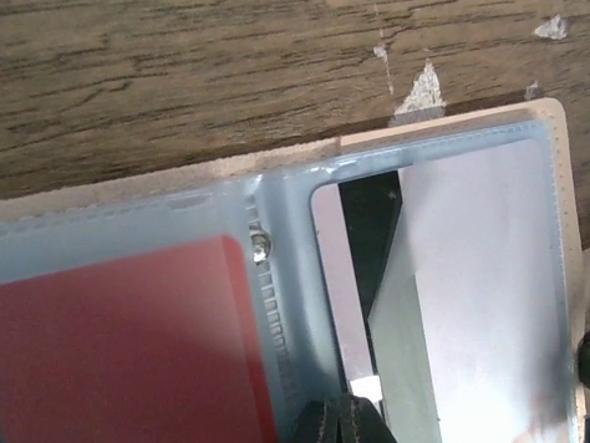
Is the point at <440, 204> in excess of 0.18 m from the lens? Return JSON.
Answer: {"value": false}
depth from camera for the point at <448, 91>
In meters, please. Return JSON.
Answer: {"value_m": 0.103}
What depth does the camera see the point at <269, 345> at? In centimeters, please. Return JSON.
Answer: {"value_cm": 8.7}
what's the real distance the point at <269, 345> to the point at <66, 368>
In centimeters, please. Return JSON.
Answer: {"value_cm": 3.2}
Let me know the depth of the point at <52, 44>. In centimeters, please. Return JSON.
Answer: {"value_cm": 7.8}
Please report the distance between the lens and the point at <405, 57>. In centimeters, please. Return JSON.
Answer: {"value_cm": 9.9}
